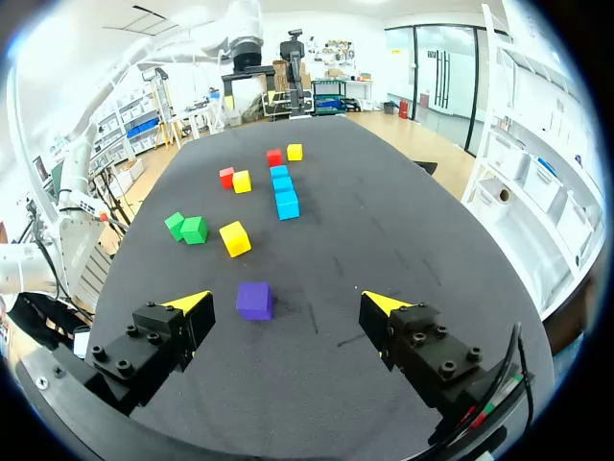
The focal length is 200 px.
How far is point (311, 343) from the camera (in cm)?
17.1
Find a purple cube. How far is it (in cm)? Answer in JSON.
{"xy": [254, 298], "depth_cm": 18.1}
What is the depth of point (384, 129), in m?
2.905
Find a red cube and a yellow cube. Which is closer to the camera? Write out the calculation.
Red cube: pixel (226, 173), depth ~ 38.1 cm
Yellow cube: pixel (233, 234), depth ~ 24.8 cm
Comparison: 24.8 < 38.1
Closer to the camera: yellow cube
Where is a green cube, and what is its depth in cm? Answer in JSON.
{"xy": [195, 230], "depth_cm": 26.4}
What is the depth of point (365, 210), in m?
0.307
